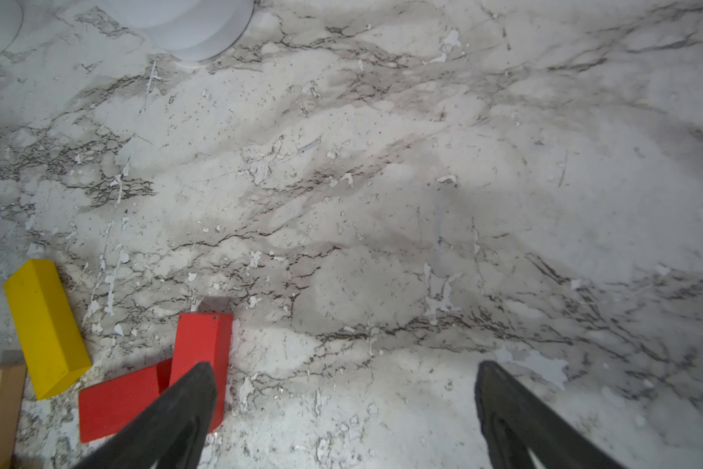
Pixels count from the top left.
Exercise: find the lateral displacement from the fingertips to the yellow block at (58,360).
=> left 0.188 metres
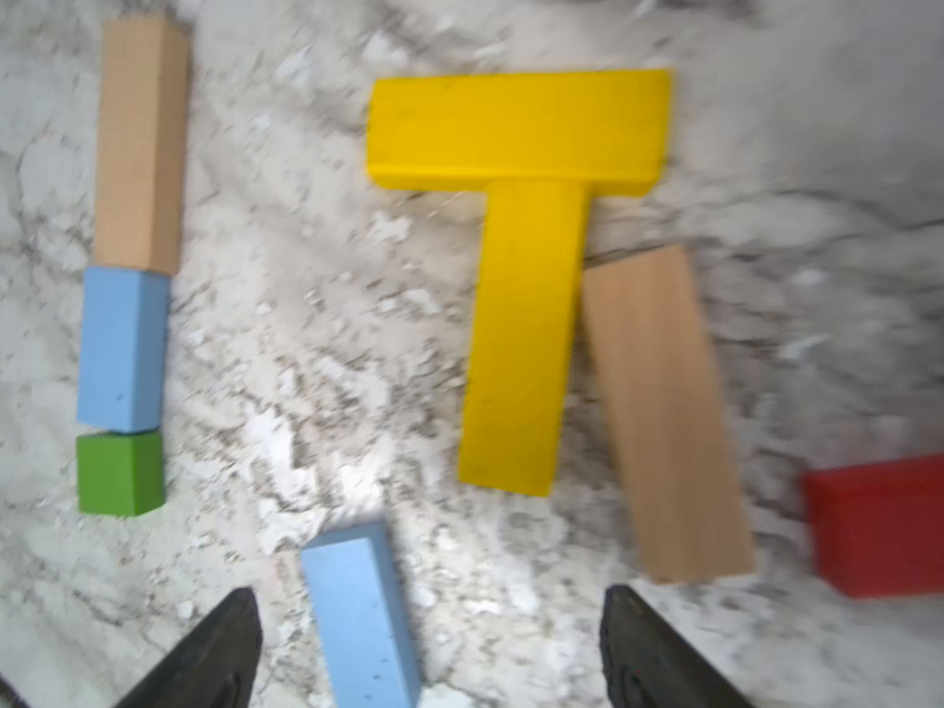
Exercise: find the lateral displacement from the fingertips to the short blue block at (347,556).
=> left 0.026 metres
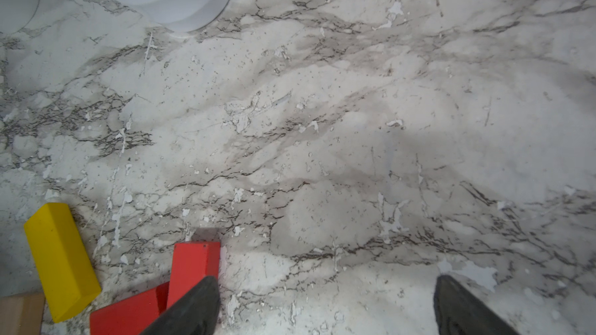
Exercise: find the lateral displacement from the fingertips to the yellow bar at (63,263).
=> left 0.208 metres
